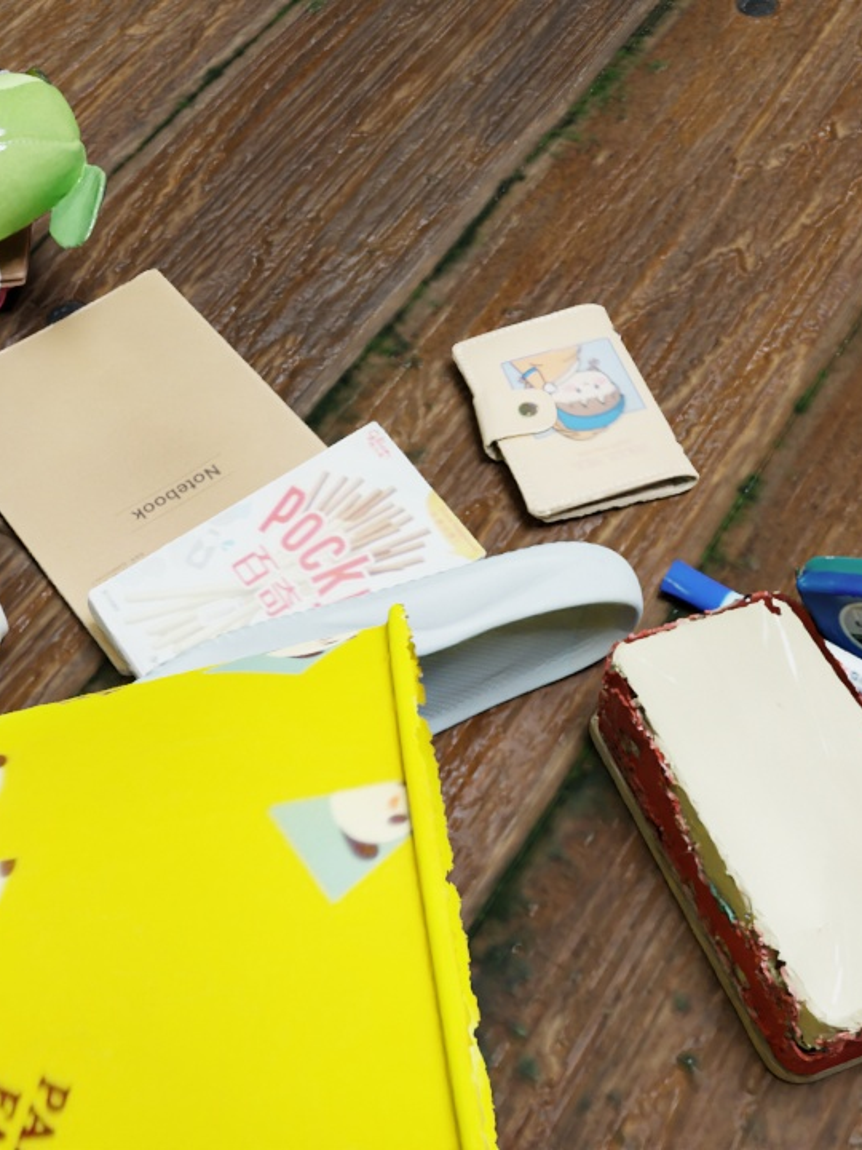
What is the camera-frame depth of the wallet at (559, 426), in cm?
69.8
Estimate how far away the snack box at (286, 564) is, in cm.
64.4
